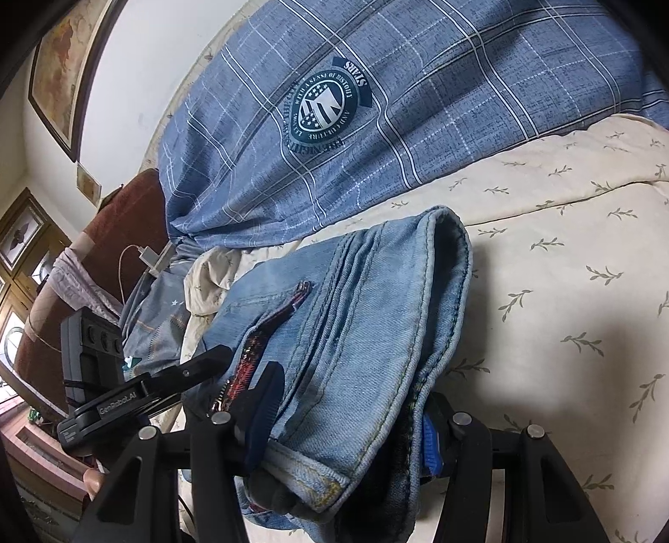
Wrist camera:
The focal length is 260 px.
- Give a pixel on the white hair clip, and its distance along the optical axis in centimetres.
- Not in the image.
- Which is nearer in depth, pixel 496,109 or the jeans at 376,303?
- The jeans at 376,303.
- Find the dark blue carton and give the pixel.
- Not visible.
